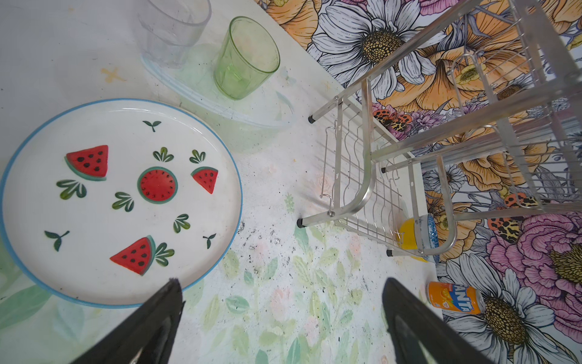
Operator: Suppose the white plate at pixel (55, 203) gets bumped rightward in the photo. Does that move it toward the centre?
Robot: yes
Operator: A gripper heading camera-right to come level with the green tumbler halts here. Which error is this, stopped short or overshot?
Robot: overshot
